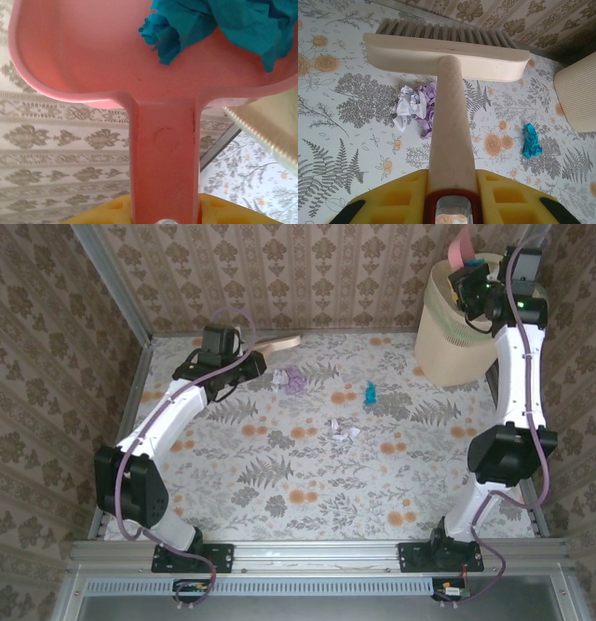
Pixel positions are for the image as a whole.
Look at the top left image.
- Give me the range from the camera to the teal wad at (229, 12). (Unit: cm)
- 10.1 cm
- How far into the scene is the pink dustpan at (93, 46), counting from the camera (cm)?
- 12.6 cm
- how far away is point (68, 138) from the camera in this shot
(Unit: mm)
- 441 mm
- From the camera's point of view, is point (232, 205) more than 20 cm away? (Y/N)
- N
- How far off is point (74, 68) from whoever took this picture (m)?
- 0.121 m
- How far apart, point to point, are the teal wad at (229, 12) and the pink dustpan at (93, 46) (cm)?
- 7.3 cm
